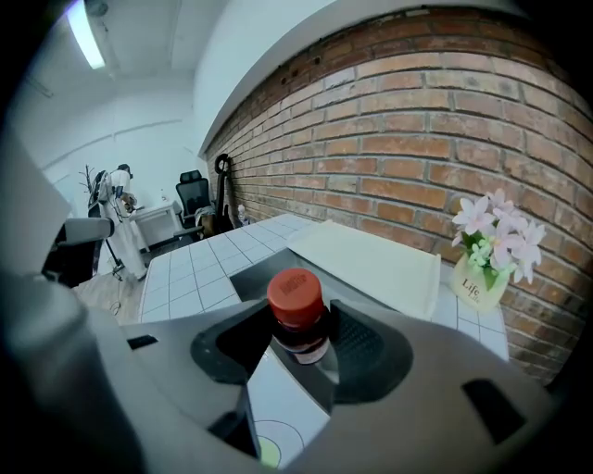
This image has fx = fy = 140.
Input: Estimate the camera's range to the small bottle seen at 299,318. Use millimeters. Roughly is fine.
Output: 72mm
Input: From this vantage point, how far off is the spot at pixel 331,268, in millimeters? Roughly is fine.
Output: 193mm
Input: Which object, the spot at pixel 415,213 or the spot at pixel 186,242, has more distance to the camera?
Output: The spot at pixel 186,242
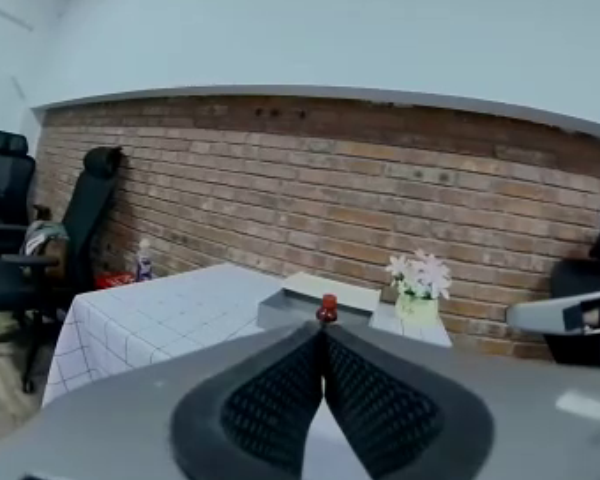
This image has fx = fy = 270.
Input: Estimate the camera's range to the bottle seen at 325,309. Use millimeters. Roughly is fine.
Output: 546mm
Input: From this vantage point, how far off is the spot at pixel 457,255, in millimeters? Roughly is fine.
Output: 789mm
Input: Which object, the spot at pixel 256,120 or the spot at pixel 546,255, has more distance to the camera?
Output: The spot at pixel 256,120
